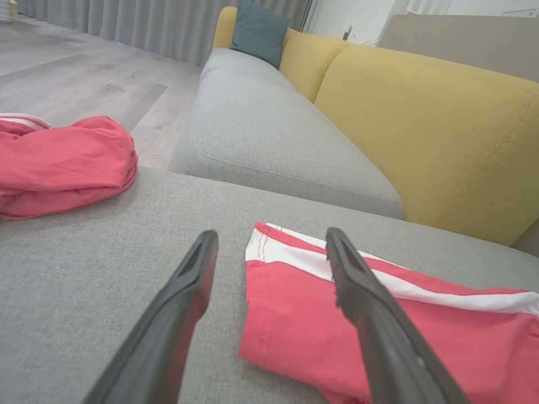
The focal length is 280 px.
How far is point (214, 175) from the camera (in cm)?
53.6
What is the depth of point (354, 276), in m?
0.080
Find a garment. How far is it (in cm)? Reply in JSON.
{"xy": [488, 329], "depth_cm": 23.1}
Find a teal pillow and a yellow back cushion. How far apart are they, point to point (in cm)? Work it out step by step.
Teal pillow: pixel (261, 26), depth ~ 231.9 cm
Yellow back cushion: pixel (473, 136), depth ~ 59.1 cm
Gap across the image ~ 153.4 cm
Depth gap = 231.9 - 59.1 = 172.8 cm
Distance = sqrt(gap across the image**2 + depth gap**2) = sqrt(153.4**2 + 172.8**2) = 231.1 cm
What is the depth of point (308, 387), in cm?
18.0
